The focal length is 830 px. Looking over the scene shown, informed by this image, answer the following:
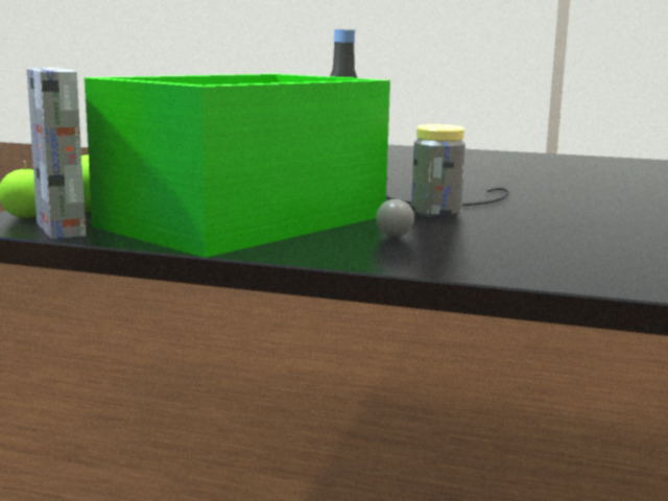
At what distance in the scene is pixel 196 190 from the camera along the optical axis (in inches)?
32.64

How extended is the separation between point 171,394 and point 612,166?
3.643ft

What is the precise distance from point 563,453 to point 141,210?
1161 millimetres

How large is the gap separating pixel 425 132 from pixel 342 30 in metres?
0.22

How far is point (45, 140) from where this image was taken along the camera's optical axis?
2.867 feet

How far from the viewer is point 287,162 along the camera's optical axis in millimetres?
906

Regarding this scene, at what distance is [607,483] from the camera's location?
1599 millimetres

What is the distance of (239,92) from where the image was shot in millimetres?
835

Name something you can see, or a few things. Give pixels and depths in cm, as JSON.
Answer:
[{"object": "jar", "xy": [438, 171], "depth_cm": 103.4}, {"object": "ball", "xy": [395, 218], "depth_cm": 92.0}, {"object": "box", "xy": [56, 151], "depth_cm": 88.2}]

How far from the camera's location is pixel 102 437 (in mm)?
1741

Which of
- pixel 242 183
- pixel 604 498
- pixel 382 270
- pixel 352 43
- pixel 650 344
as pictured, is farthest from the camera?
pixel 650 344

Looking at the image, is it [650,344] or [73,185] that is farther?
[650,344]

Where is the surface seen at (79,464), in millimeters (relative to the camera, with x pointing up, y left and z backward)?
(-421, 499, -1629)

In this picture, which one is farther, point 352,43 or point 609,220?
point 352,43

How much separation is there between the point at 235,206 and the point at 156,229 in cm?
9.4

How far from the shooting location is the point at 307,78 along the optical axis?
1.09 metres

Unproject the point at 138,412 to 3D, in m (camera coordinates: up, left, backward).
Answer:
(-0.364, 0.439, -1.861)

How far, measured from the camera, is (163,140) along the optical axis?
850mm
